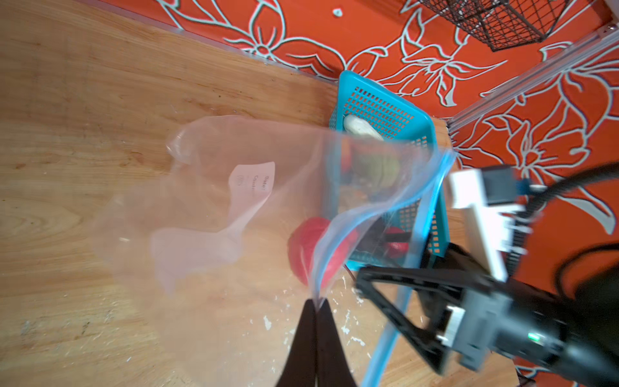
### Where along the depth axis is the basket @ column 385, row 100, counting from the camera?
48.1 centimetres

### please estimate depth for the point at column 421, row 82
62.1 centimetres

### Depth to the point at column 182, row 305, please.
29.6 centimetres

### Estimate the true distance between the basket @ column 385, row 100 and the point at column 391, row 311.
42.3 centimetres

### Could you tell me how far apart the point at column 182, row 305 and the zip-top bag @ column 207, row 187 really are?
16.2 centimetres

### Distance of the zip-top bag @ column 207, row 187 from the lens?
35.5 centimetres

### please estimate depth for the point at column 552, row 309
17.2 centimetres

